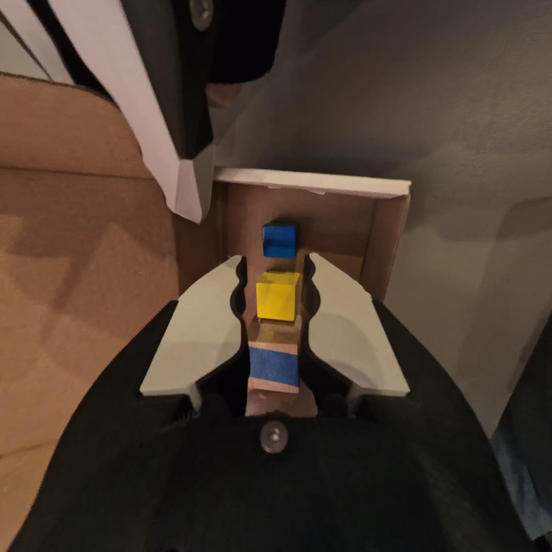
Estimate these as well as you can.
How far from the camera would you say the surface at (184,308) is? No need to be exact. Around 3 in
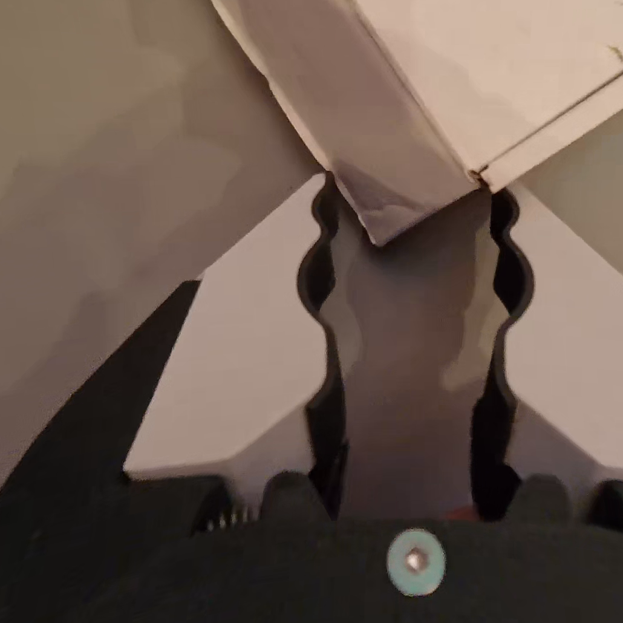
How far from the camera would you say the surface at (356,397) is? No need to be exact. Around 7 in
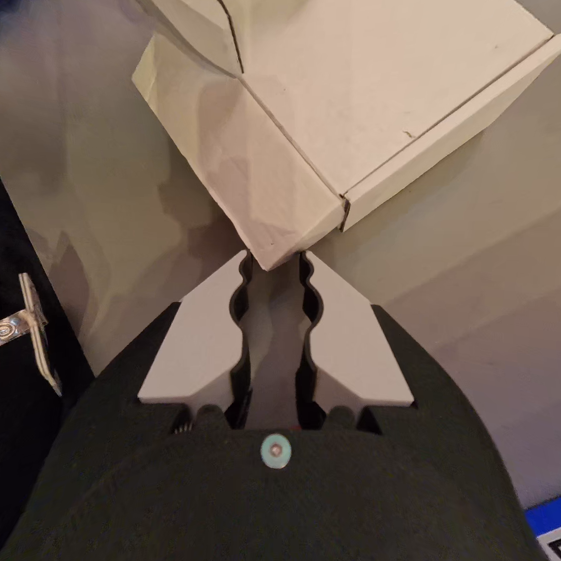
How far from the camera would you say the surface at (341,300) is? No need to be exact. Around 4 in
